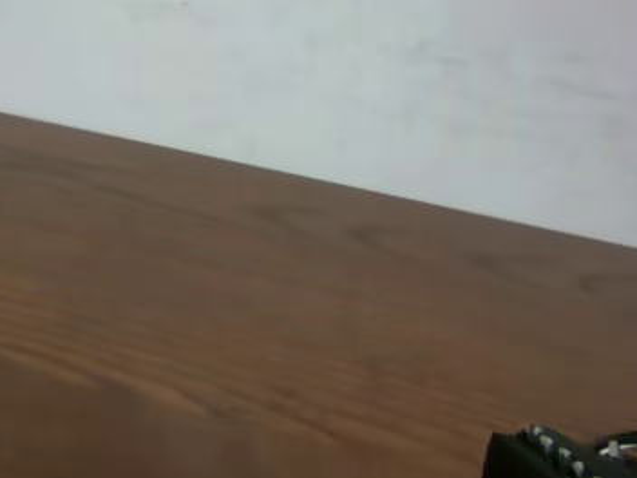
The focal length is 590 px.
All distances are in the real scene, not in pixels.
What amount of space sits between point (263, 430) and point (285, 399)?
0.03 m

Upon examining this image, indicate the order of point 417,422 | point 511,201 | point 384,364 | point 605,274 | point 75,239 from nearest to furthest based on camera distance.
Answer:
point 417,422 → point 384,364 → point 75,239 → point 605,274 → point 511,201

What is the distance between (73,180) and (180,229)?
4.63 inches

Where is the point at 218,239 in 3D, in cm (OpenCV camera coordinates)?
(-8.3, 0.1, 47.5)

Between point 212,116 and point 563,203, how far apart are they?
1.199 feet

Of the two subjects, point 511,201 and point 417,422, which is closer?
point 417,422

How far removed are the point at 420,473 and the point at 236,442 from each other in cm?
9.9

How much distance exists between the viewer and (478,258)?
55.7cm

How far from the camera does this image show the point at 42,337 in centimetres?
32.8

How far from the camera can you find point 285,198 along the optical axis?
1.866 ft

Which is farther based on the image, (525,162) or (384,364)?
(525,162)

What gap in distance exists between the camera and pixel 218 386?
334 mm

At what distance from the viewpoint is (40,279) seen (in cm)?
37.4

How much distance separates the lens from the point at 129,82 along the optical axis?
22.81 inches

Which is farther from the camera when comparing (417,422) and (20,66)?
(20,66)

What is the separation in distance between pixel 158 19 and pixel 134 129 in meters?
0.12

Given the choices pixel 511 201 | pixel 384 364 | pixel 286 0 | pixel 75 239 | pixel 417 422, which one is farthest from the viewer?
pixel 511 201

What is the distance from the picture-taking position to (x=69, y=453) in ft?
0.88

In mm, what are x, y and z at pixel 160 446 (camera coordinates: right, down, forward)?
(-80, 105, 287)

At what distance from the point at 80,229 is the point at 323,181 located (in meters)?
0.27

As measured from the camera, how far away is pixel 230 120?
1.964 ft

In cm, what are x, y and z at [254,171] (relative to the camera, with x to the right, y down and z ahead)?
(-6.8, -7.0, 60.8)

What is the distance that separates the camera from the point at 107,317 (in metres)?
0.36
